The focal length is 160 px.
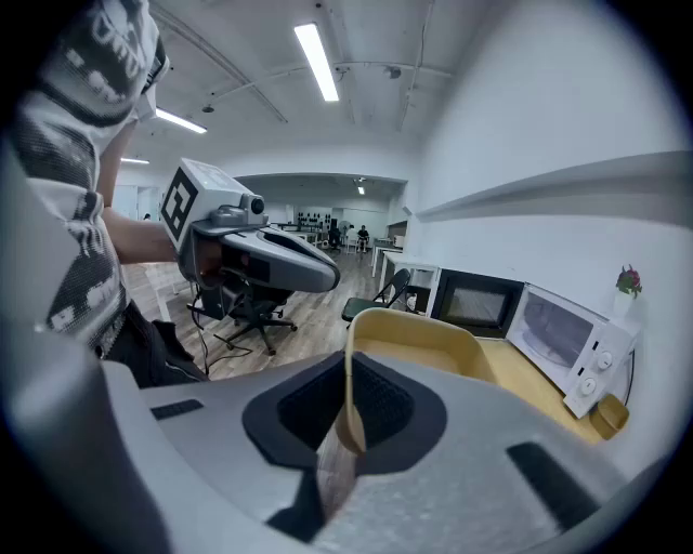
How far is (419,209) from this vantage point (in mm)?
2744

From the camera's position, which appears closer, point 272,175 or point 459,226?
point 459,226

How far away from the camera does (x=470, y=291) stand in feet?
1.656

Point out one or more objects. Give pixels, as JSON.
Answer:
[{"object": "white microwave", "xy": [541, 324]}]

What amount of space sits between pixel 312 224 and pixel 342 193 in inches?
55.50

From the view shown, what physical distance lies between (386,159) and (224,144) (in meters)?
4.010

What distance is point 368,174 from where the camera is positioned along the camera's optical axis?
301.0 centimetres

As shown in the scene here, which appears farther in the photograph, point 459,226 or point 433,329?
point 459,226

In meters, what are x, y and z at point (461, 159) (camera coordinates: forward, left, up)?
(1.240, -1.143, 1.144)

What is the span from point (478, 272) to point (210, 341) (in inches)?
99.88

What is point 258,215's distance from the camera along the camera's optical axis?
0.161m

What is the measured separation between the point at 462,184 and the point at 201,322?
307.7 cm

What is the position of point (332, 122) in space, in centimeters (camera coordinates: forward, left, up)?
(273.3, 31.3, 320.9)

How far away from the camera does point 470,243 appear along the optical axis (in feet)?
4.422

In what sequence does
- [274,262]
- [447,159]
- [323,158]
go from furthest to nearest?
[323,158]
[447,159]
[274,262]

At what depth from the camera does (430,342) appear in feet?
0.532

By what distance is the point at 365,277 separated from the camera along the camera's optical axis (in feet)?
12.172

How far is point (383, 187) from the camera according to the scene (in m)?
4.743
